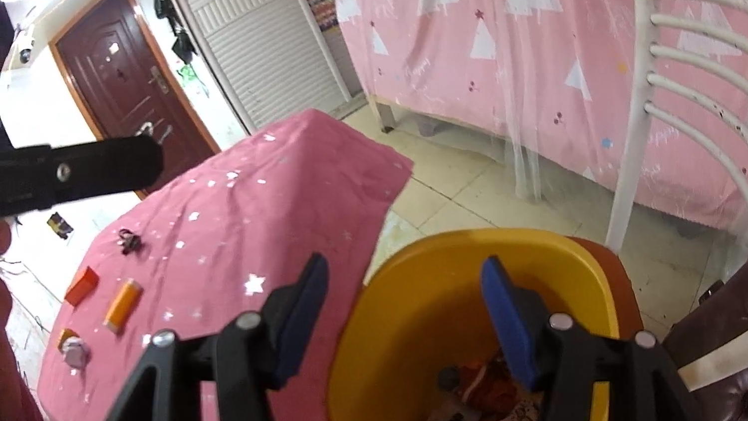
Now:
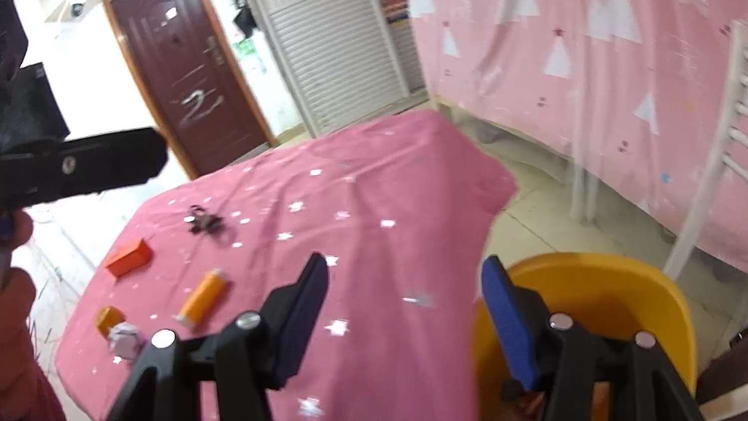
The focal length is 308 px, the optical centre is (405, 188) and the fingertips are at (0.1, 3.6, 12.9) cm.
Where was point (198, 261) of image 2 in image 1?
[125, 277]
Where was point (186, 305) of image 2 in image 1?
[109, 312]
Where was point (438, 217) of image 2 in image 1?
[284, 208]
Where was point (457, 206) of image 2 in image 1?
[313, 196]
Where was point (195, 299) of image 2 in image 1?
[115, 306]
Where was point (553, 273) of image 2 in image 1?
[445, 254]
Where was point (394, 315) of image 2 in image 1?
[234, 300]
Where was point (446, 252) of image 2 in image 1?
[281, 240]
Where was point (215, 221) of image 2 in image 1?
[134, 240]
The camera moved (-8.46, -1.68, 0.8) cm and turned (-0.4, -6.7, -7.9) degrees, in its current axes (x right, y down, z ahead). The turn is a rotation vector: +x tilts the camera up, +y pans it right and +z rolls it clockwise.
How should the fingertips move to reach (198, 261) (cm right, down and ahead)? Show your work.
Same point in image 1: (125, 277)
Lens distortion: too large to triangulate
Estimated depth ≈ 24.1 cm
Right of the camera ≈ -19.9 cm
Down from the camera ≈ 7.1 cm
Offset = (right, down, depth) − fingertips = (-19.9, 7.1, 24.1) − (0.1, 3.6, 12.9) = (-20.0, 3.5, 11.2) cm
If I closed now, would that point be between the fingertips? no
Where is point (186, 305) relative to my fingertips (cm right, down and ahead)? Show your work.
Same point in image 1: (109, 312)
Lens distortion: too large to triangulate
Estimated depth ≈ 17.8 cm
Right of the camera ≈ -16.7 cm
Down from the camera ≈ 8.9 cm
Offset = (right, down, depth) − fingertips = (-16.7, 8.9, 17.8) − (0.1, 3.6, 12.9) = (-16.8, 5.3, 4.9) cm
If I closed now, would that point be between the fingertips? no
